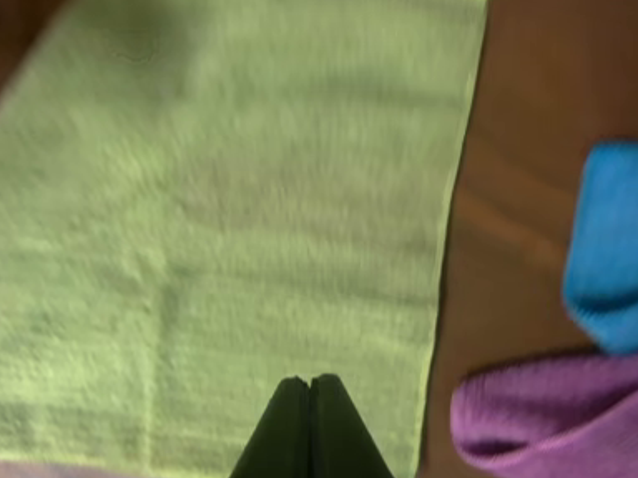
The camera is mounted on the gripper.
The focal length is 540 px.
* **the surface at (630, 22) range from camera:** 26.0cm
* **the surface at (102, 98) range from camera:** 28.9cm
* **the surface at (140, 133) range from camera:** 29.0cm
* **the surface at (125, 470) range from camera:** 33.1cm
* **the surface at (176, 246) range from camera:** 30.1cm
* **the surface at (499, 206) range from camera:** 28.2cm
